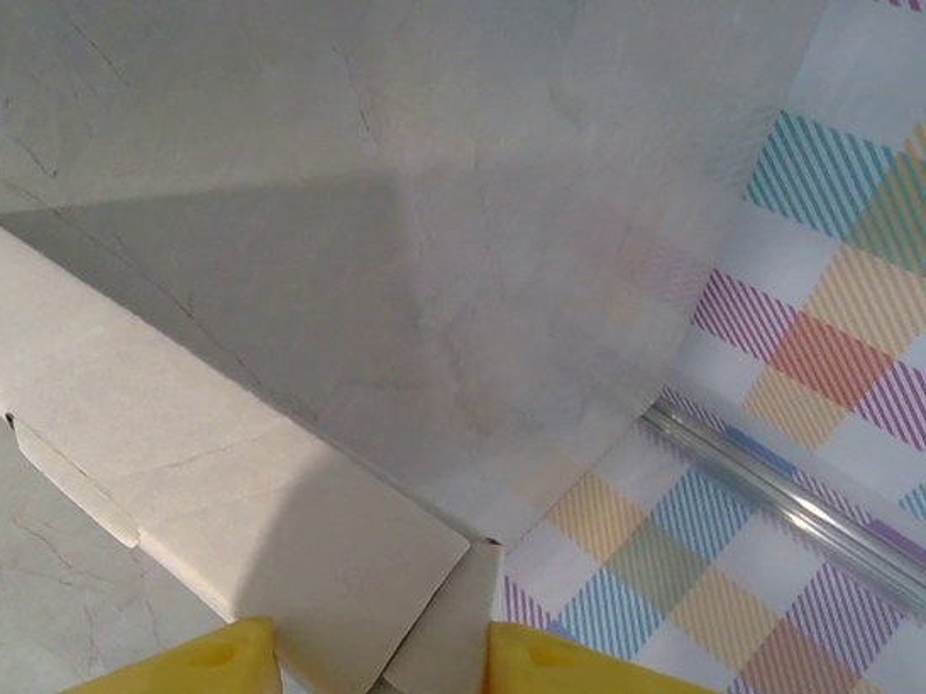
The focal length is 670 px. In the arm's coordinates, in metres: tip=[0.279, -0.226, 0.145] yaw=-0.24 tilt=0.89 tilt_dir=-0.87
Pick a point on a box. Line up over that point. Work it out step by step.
Box: pixel (181, 459)
Spot straight below the gripper: (156, 434)
Offset right in the image ≈ -0.001 m
Offset up in the image ≈ 0.004 m
Image right, in the arm's axes = (cos(yaw), sin(yaw)) = (cos(-0.24), sin(-0.24)) = (0.971, -0.238)
Image up, in the arm's axes = (-sin(yaw), cos(yaw)) = (0.238, 0.971)
Move = offset right × image right + offset up × image up = -0.001 × (0.971, -0.238) + 0.004 × (0.238, 0.971) = (0.000, 0.004) m
Target = tip + move = (0.279, -0.226) + (0.000, 0.004) = (0.279, -0.222) m
Length of the move = √(0.000² + 0.004²) = 0.004 m
Already lined up (within 0.02 m)? 0.004 < 0.02, so yes
